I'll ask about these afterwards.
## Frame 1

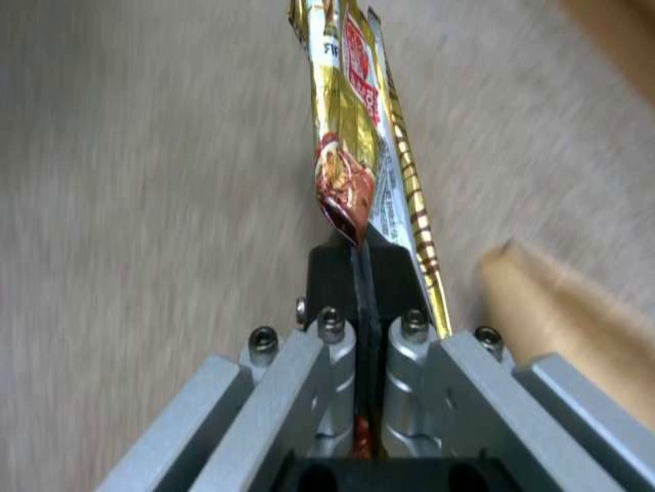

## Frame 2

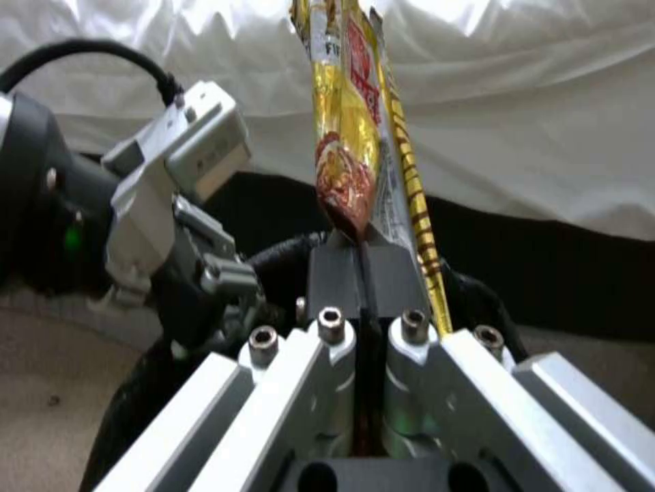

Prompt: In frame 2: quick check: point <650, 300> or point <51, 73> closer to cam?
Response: point <51, 73>

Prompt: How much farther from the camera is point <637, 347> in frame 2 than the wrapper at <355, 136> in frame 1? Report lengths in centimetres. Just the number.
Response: 36.2

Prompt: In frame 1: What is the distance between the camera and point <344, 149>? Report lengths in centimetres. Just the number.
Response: 12.2

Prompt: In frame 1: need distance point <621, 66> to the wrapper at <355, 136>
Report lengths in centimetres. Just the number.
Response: 43.6

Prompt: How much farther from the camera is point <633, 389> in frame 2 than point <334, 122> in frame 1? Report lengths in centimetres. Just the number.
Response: 39.4

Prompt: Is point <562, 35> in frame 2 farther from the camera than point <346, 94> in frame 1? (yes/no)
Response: Yes.

